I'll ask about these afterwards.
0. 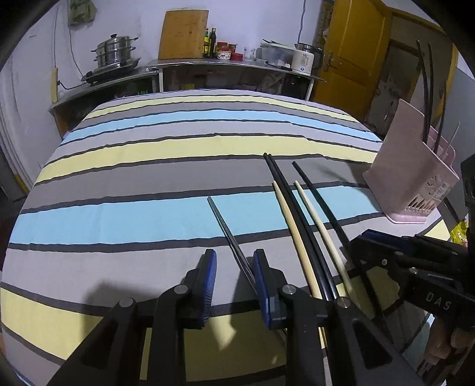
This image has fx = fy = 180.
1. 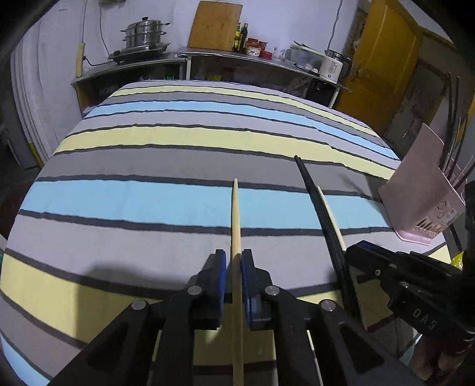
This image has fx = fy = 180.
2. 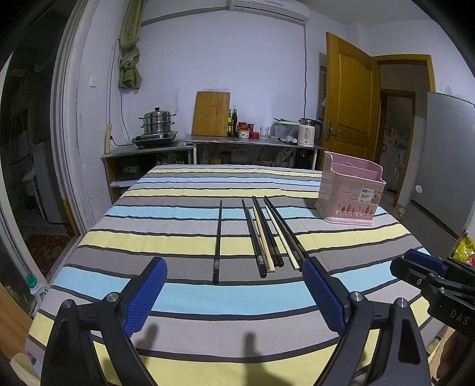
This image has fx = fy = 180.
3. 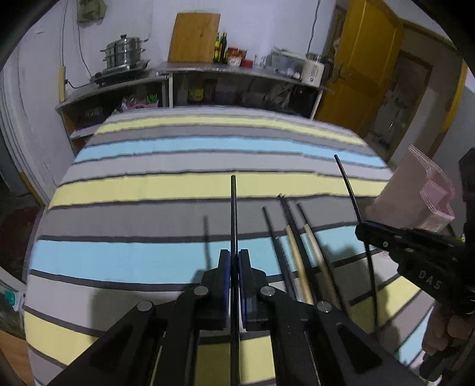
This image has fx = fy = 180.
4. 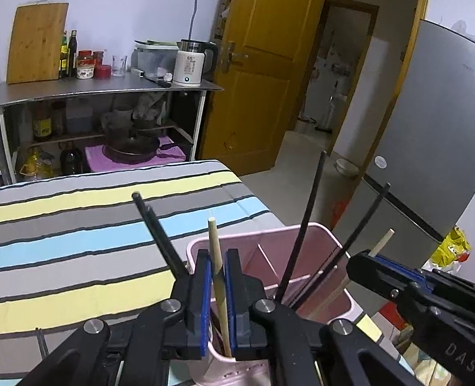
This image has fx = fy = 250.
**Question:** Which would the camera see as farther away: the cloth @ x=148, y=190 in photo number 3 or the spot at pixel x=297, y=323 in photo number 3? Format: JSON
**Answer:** {"result": "cloth @ x=148, y=190 in photo number 3"}

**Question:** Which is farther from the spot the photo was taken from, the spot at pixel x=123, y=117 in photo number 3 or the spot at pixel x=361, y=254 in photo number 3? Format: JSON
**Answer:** {"result": "spot at pixel x=123, y=117 in photo number 3"}

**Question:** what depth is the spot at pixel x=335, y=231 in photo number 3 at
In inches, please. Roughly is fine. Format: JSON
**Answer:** {"result_in": 9}

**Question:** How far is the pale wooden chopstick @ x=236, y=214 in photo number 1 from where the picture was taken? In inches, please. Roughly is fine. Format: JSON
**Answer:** {"result_in": 6}

